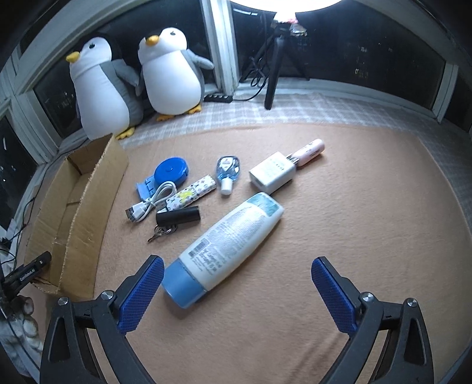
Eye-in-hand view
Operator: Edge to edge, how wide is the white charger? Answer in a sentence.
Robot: From the image, the width of the white charger is estimated at 1.5in.
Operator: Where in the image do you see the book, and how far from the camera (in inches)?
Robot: I don't see any book in this image.
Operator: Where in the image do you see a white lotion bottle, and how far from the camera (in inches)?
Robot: (230, 239), 6.6in
